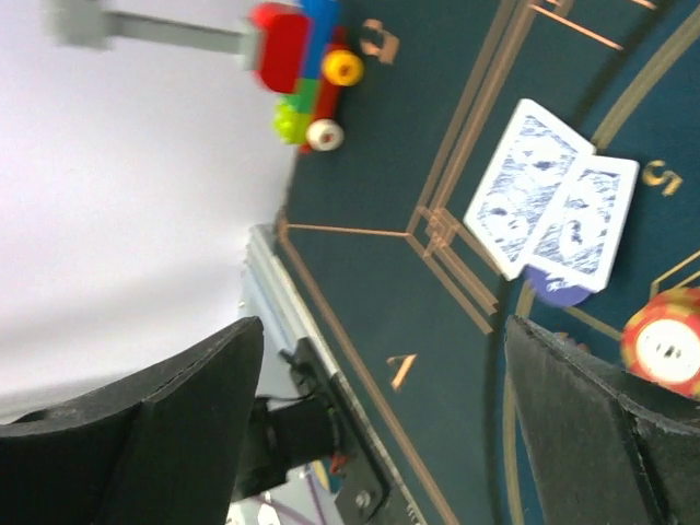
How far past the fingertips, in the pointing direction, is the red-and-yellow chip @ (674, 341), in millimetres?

31

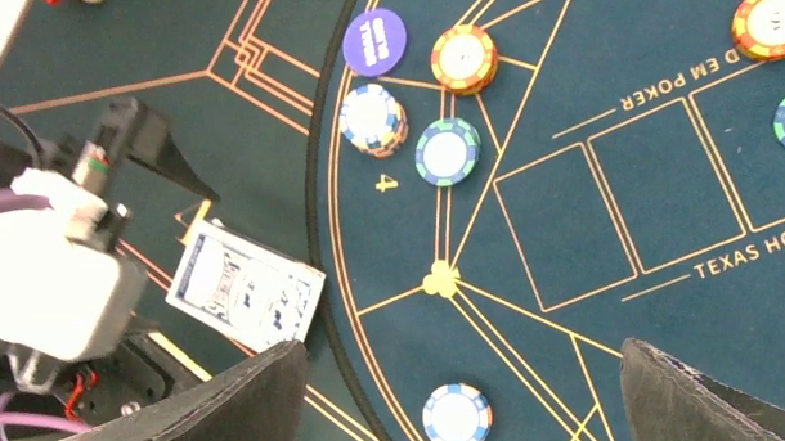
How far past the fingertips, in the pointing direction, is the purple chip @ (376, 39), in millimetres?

302

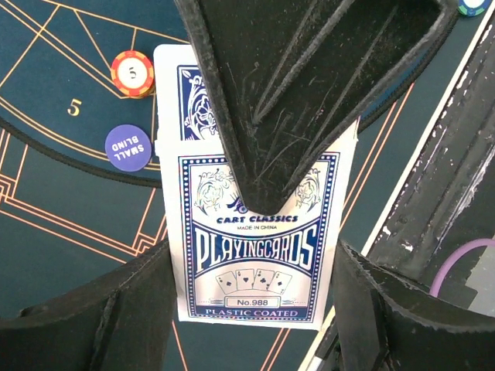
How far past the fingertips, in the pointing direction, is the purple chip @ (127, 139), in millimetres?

178

